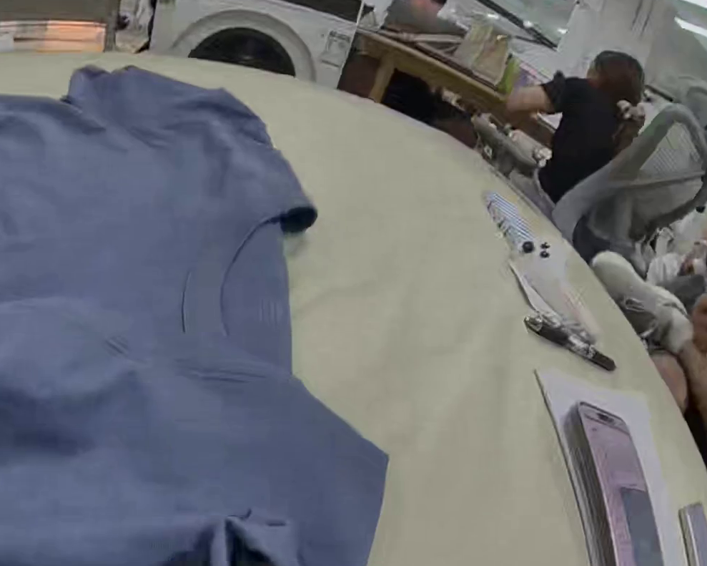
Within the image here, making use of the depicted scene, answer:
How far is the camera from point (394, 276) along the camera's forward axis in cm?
27.9

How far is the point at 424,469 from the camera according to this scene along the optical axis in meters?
0.175

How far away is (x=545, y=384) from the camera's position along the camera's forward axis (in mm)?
281

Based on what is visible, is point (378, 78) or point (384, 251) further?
point (378, 78)

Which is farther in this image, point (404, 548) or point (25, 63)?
point (25, 63)

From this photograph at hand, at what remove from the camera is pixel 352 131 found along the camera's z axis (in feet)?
1.764

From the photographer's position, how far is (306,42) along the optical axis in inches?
45.44

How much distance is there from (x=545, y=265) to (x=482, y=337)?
0.567 ft

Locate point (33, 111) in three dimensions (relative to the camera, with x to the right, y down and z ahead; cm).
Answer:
(-25.8, -17.2, 26.6)

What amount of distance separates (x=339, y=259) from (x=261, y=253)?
0.180 ft

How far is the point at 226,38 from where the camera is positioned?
1.113m

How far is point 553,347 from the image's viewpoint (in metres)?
0.332

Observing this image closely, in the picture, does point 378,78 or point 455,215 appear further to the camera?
point 378,78

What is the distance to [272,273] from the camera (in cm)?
22.0

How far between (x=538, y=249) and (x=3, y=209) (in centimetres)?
46.0

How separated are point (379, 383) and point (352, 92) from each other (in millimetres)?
1349

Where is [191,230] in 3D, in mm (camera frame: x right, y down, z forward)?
(-91, -33, 222)

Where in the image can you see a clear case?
(623, 542)
